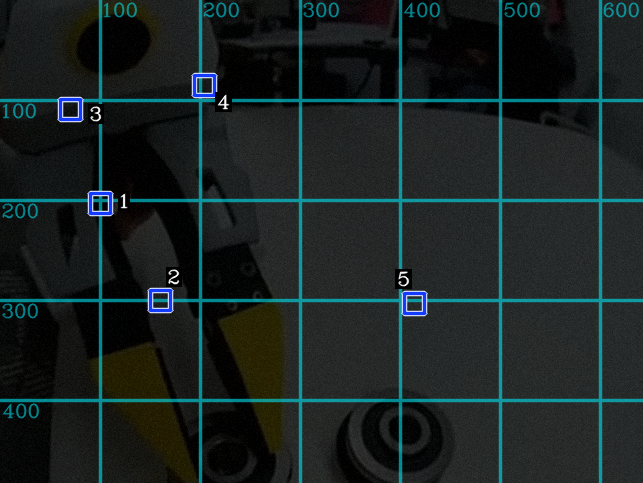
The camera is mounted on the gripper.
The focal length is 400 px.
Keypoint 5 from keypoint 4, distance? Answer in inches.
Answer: 6.4 in.
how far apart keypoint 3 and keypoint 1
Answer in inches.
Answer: 1.5 in.
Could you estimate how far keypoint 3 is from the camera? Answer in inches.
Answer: 3.7 in.
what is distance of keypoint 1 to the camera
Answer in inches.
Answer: 4.8 in.
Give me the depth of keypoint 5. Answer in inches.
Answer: 8.8 in.
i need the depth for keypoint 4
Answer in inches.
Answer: 4.6 in.
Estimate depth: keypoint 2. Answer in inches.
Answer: 8.0 in.
